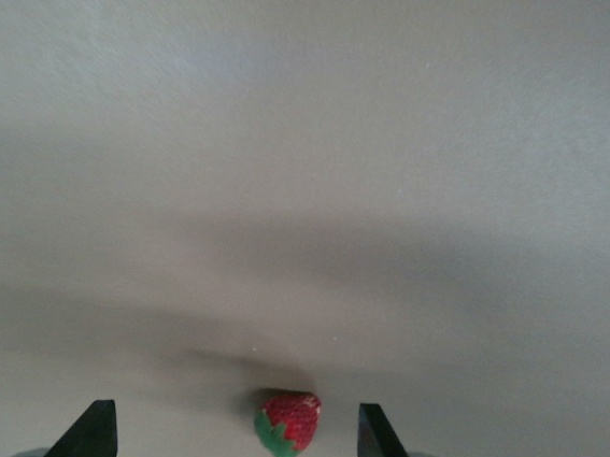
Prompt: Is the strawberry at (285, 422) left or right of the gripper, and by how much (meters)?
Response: right by 0.020 m

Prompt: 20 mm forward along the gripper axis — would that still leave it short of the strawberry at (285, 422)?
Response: yes

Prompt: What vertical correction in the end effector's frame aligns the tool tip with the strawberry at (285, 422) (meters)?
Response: down by 0.026 m

